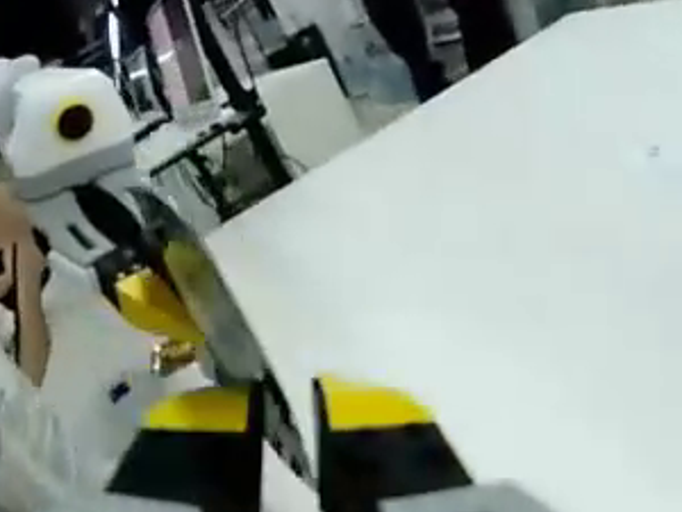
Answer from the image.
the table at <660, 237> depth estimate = 27.0 cm
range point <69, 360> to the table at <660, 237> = 59.1 cm
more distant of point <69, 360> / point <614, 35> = point <614, 35>
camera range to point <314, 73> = 202.0 cm
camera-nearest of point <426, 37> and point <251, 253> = point <251, 253>
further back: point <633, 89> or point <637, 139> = point <633, 89>
